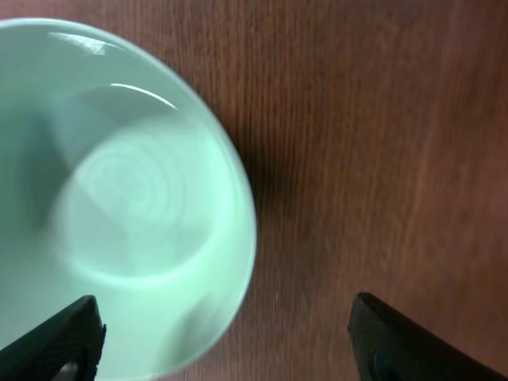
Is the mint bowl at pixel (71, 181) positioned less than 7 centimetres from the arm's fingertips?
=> nope
